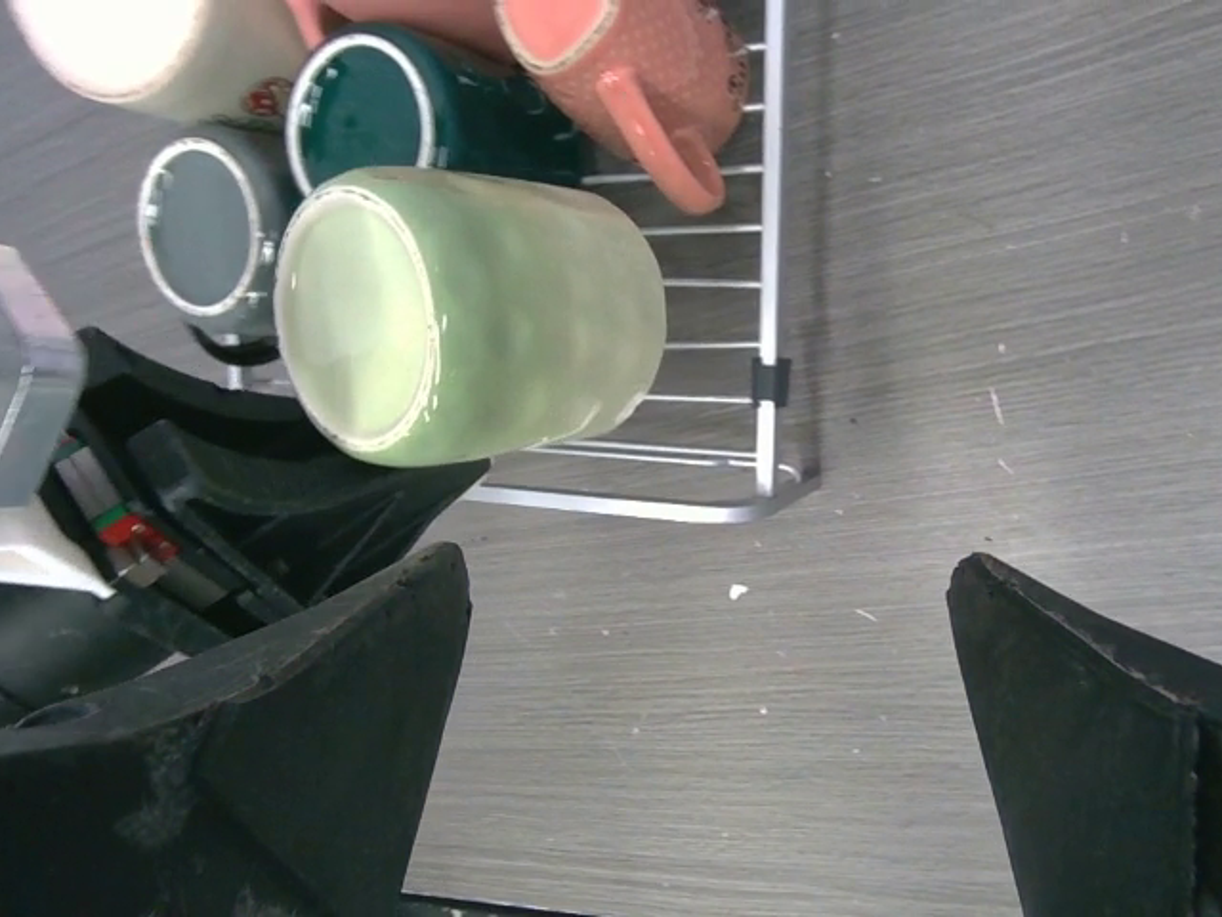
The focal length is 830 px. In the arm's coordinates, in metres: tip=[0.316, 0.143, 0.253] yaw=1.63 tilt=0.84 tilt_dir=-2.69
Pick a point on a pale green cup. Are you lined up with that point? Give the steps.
Pale green cup: at (472, 295)
Where the gripper would land if lowered straight down: (924, 453)
Error right in the image ≈ -0.081 m
Error up in the image ≈ 0.055 m
Image right, in the arm's axes = (cos(yaw), sin(yaw)) = (cos(1.63), sin(1.63)) = (-0.059, 0.998)
Image up, in the arm's axes = (-sin(yaw), cos(yaw)) = (-0.998, -0.059)
Move = error right · image right + error up · image up = -0.081 · (-0.059, 0.998) + 0.055 · (-0.998, -0.059) = (-0.050, -0.084) m
New position = tip + move = (0.316, 0.143) + (-0.050, -0.084) = (0.266, 0.059) m
Length of the move = √((-0.050)² + (-0.084)²) = 0.098 m
Lined up (within 0.02 m)? 0.098 ≥ 0.02, so no
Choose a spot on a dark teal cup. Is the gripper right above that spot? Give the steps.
Dark teal cup: at (398, 104)
Where the gripper would land if lowered straight down: (924, 453)
Error right in the image ≈ -0.167 m
Error up in the image ≈ 0.131 m
Image right, in the arm's axes = (cos(yaw), sin(yaw)) = (cos(1.63), sin(1.63)) = (-0.059, 0.998)
Image up, in the arm's axes = (-sin(yaw), cos(yaw)) = (-0.998, -0.059)
Move = error right · image right + error up · image up = -0.167 · (-0.059, 0.998) + 0.131 · (-0.998, -0.059) = (-0.121, -0.174) m
New position = tip + move = (0.316, 0.143) + (-0.121, -0.174) = (0.195, -0.031) m
Length of the move = √((-0.121)² + (-0.174)²) = 0.212 m
Lined up (within 0.02 m)? 0.212 ≥ 0.02, so no
